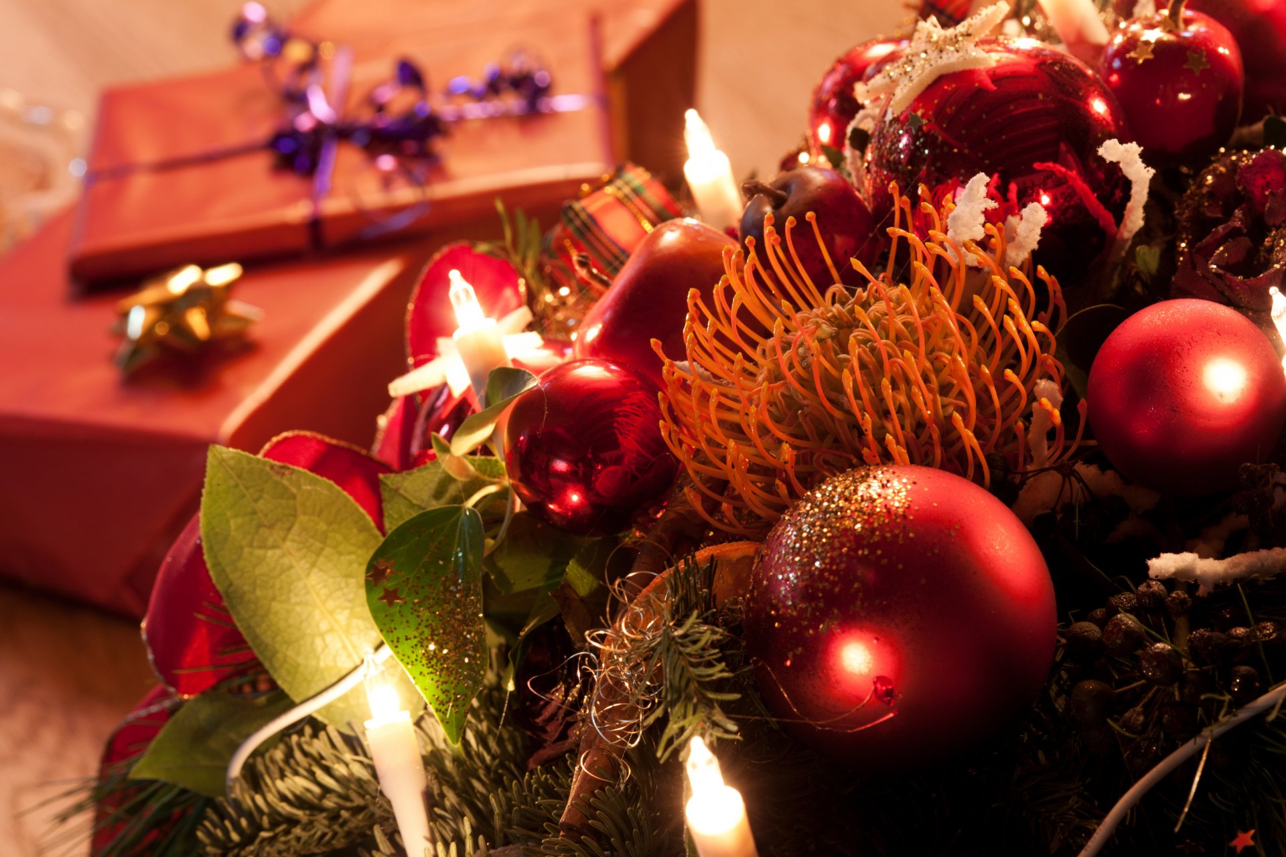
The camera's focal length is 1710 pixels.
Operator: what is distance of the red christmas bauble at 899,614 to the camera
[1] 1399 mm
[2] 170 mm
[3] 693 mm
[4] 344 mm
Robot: [4]
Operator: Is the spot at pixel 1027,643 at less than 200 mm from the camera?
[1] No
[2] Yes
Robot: [1]
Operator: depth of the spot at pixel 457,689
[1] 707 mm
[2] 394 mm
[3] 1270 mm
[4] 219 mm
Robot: [2]
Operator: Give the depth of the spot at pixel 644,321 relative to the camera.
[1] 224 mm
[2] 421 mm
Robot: [2]
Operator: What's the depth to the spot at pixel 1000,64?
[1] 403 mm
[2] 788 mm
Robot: [1]
